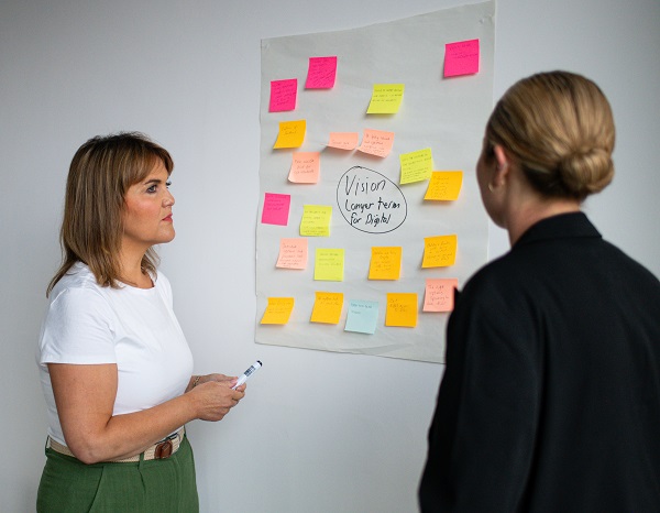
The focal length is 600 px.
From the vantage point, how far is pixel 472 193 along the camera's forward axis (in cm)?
161

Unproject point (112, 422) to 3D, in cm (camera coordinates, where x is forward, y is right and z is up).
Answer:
(130, -47, -36)

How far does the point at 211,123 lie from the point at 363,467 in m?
1.20

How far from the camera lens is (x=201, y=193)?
6.63 feet

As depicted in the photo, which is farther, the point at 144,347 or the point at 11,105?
the point at 11,105

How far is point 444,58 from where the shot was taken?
1635 millimetres

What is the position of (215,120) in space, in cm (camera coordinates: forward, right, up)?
(200, -38, 45)

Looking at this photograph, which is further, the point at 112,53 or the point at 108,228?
the point at 112,53

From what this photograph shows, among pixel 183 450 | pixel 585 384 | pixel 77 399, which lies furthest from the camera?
pixel 183 450

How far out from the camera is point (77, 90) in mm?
2230

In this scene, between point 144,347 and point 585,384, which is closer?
point 585,384

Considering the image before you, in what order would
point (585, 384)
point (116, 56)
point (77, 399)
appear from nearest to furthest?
point (585, 384) → point (77, 399) → point (116, 56)

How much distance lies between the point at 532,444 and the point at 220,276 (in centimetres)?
139

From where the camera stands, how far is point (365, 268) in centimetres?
176

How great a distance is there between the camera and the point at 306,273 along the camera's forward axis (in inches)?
73.0

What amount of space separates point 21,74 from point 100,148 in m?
1.16

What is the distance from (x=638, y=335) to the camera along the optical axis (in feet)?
2.62

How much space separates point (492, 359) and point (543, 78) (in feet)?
1.27

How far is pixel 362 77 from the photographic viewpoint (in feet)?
5.75

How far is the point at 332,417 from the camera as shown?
1.82 m

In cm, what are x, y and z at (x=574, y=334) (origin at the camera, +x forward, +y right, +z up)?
(77, 32, -10)

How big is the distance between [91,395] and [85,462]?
0.17 m

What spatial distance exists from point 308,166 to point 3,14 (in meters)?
1.49
